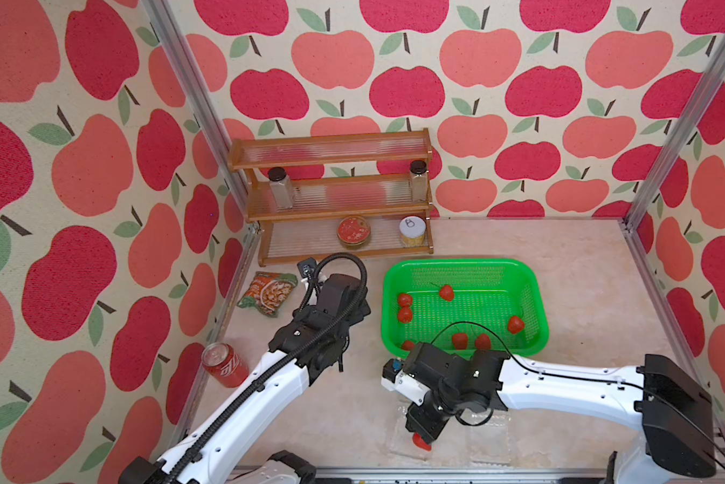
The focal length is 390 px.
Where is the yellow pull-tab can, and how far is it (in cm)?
(413, 229), 112.5 cm
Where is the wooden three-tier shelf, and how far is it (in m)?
(338, 195), 1.184 m
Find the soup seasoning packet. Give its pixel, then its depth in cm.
(268, 292), 104.2 cm
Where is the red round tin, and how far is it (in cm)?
(352, 232), 114.0 cm
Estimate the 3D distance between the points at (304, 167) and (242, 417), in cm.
81.2
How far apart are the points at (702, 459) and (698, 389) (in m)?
0.083
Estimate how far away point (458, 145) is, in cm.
107.8
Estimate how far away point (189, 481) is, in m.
0.405
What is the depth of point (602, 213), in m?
1.255
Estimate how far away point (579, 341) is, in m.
0.966
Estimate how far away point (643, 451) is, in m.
0.530
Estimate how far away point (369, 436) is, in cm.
83.8
